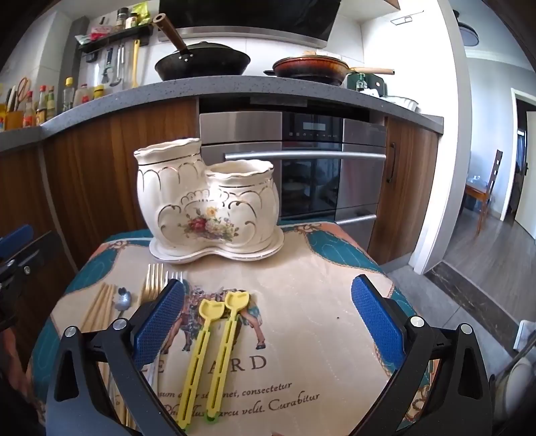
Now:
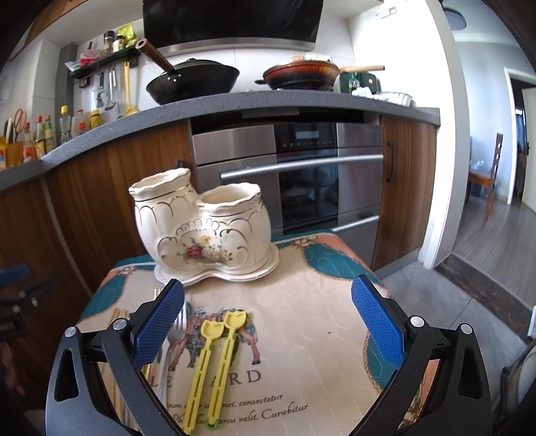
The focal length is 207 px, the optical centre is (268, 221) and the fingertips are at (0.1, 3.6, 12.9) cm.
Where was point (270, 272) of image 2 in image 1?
[274, 253]
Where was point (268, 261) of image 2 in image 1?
[272, 242]
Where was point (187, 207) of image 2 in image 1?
[195, 175]
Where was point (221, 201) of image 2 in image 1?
[233, 172]
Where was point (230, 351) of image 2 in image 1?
[231, 334]
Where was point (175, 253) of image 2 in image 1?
[176, 224]
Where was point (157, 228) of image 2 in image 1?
[160, 194]
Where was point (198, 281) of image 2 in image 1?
[197, 258]
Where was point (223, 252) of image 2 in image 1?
[229, 226]
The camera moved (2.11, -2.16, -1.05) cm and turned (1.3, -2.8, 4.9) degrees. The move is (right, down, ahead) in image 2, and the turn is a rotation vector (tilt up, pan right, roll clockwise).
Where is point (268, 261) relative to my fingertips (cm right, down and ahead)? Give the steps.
In image 1: (272, 242)
Lens distortion: small
With the camera's turn undone = (272, 242) rotated by (-1.3, 2.8, -4.9) degrees = (284, 246)
Shift in x = 284 - 268 = 16 px
Pixels from centre = 284 - 268 = 16 px
Depth = (focal length * move right - pixels from centre * move ahead) / shift = (207 * 2.11 - 16 * (-1.05)) / 16 = (436.77 - (-16.8)) / 16 = 453.57 / 16 = 28.3 cm
Right of the camera = (x - centre x) * depth / focal length = (268 - 268) * 28.3 / 207 = 0.0 cm
Down from the camera = (y - centre y) * depth / focal length = (261 - 221) * 28.3 / 207 = 5.5 cm
From the fingertips = (right, down, depth) - fingertips = (0.0, 5.5, 28.3) - (0.1, 3.6, 12.9) = (-0.1, 1.9, 15.4) cm
Would closing now pinch that exact spot? no
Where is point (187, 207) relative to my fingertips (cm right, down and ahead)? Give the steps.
In image 1: (195, 175)
Lens distortion: small
With the camera's turn undone = (195, 175) rotated by (-1.3, 2.8, -4.9) degrees = (203, 186)
Shift in y = 186 - 207 = -21 px
Pixels from centre = 186 - 221 = -35 px
Depth = (focal length * move down - pixels from centre * move ahead) / shift = (207 * (-2.16) - (-35) * (-1.05)) / (-21) = (-447.12 - 36.75) / (-21) = -483.87 / (-21) = 23.0 cm
Right of the camera ≈ -9.5 cm
Down from the camera ≈ -1.7 cm
From the fingertips = (right, down, depth) - fingertips = (-9.5, -1.7, 23.0) - (0.1, 3.6, 12.9) = (-9.6, -5.3, 10.1) cm
Would closing now pinch that exact spot? no
